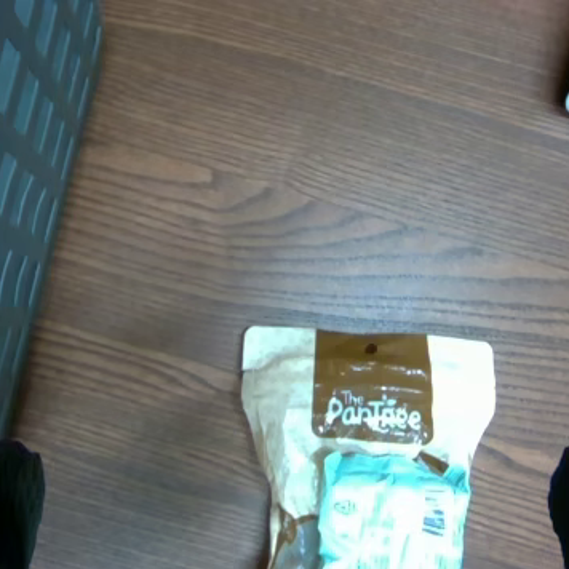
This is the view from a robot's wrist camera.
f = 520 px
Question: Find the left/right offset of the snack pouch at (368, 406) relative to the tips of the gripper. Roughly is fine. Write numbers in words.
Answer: Five centimetres right

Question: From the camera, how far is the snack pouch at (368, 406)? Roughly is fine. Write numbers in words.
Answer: Thirty centimetres

